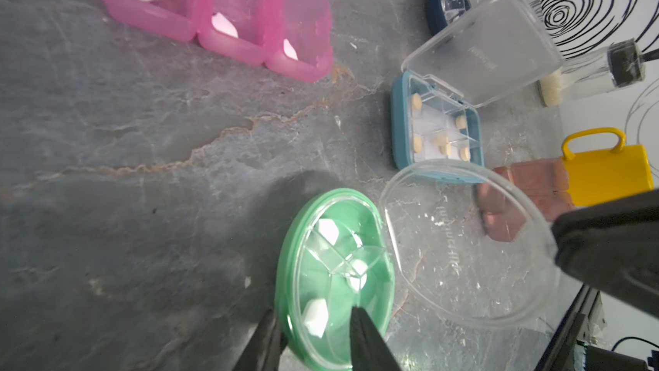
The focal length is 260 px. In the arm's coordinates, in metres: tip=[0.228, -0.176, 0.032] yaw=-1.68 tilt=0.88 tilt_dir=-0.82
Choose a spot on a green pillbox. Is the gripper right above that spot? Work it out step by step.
Green pillbox: pixel (296, 251)
Where the gripper would land: (305, 311)
Gap right in the image ~ -0.002 m
Gap up in the image ~ 0.021 m
Image right, in the arm's axes = (cos(yaw), sin(yaw)) = (cos(-1.68), sin(-1.68)) = (-0.109, -0.994)
Image up, in the arm's axes = (-sin(yaw), cos(yaw)) = (0.994, -0.109)
Move = gap right * image right + gap up * image up = -0.002 * (-0.109, -0.994) + 0.021 * (0.994, -0.109) = (0.021, 0.000) m
New position = tip + move = (0.228, -0.176) + (0.021, 0.000) = (0.249, -0.176) m
Distance to move = sqrt(0.021**2 + 0.000**2) = 0.021 m
Lined up (within 0.02 m)? 0.021 >= 0.02, so no
